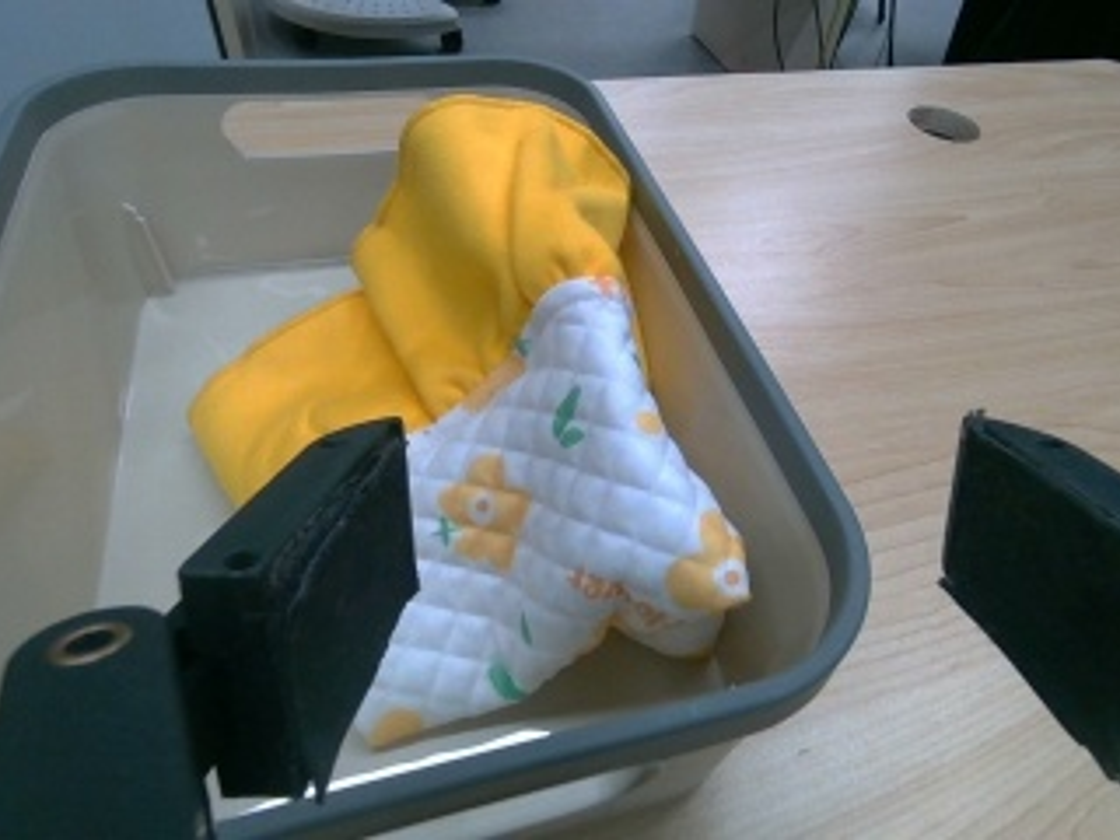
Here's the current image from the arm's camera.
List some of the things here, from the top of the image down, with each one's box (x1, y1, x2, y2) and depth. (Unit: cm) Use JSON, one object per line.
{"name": "yellow cloth", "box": [189, 94, 630, 504], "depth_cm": 21.0}
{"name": "white quilted floral cloth", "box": [357, 276, 749, 746], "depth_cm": 18.7}

